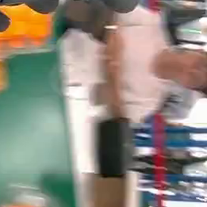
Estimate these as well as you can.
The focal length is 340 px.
**What's the range from the camera to pixel 55,74? No need to be exact. Write numbers in words.**
Eighty centimetres.

**Order pixel 18,62 and pixel 64,129 by distance to the camera: which is closest?**
Pixel 18,62.

**How far away does pixel 67,79 sit from the point where this was shot? No need to be exact. Write numbers in words.**
Eighty-seven centimetres.

